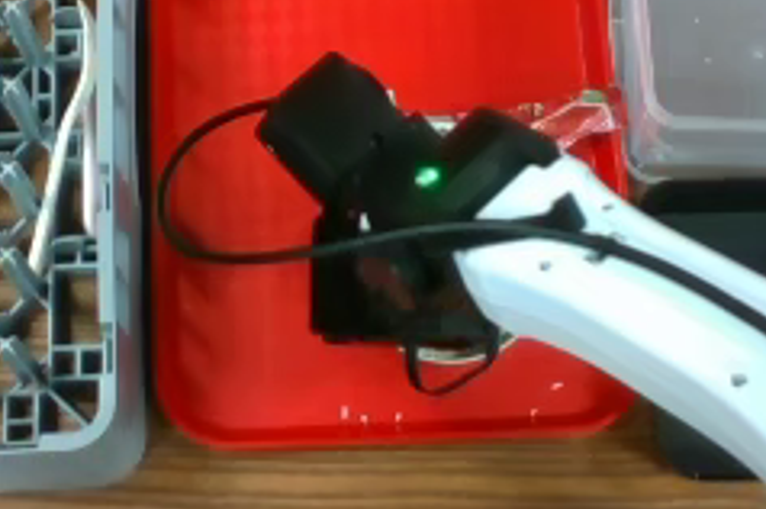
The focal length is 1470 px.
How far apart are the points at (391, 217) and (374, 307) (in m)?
0.155
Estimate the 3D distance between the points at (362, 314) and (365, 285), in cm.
2.7
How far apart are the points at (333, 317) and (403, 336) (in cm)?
3.9
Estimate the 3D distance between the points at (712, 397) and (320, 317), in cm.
30.3
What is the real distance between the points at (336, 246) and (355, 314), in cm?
3.7
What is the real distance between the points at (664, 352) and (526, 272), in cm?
6.9
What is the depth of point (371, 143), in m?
0.664
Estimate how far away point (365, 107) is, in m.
0.667
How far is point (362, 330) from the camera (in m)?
0.769
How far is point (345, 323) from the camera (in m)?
0.769
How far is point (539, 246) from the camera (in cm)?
55.8
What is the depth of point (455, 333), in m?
0.774
